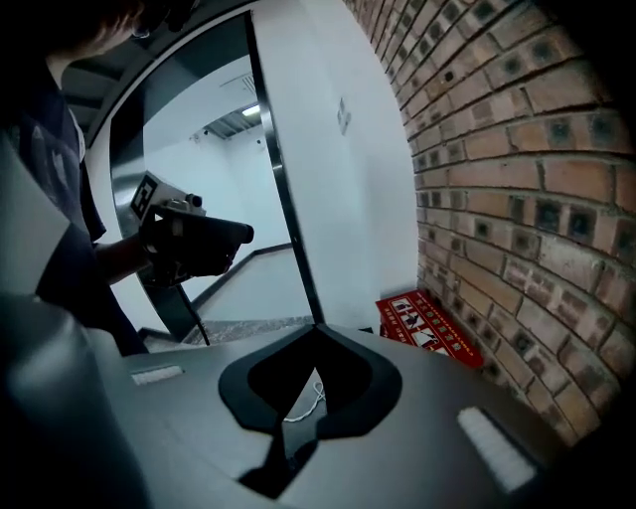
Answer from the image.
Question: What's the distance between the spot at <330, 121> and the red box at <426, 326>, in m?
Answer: 0.90

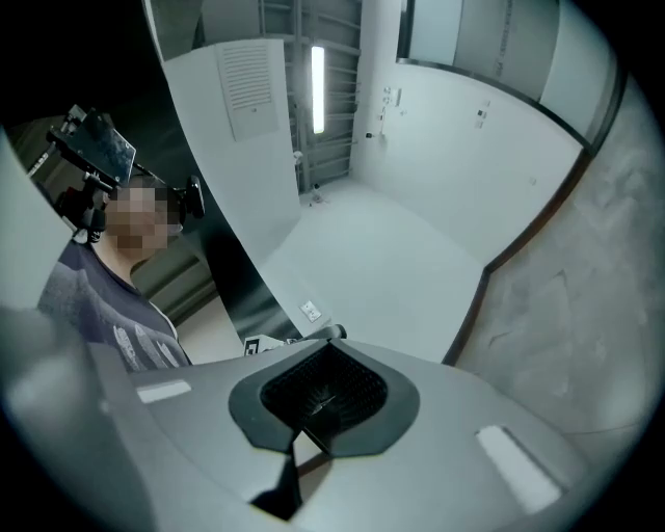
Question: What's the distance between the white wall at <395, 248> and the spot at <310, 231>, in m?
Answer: 1.26

